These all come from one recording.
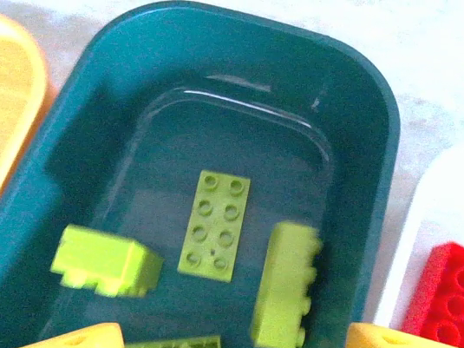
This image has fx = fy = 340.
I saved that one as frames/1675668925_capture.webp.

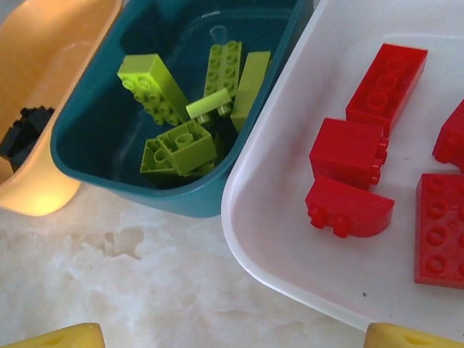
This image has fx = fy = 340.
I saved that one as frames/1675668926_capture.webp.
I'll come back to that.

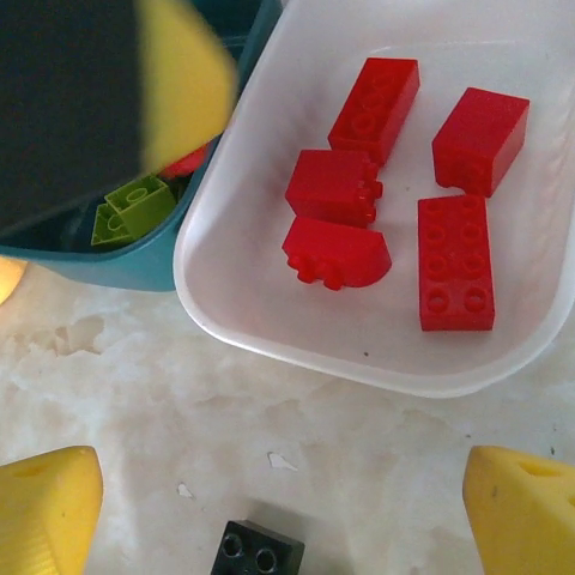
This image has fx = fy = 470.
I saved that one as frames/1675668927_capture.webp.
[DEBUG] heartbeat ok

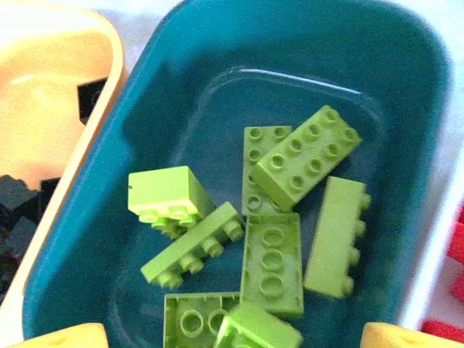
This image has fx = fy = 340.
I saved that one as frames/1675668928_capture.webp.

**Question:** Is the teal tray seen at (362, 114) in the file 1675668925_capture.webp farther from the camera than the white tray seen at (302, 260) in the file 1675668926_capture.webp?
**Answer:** nope

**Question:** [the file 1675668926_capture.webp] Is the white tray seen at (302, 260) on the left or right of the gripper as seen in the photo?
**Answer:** right

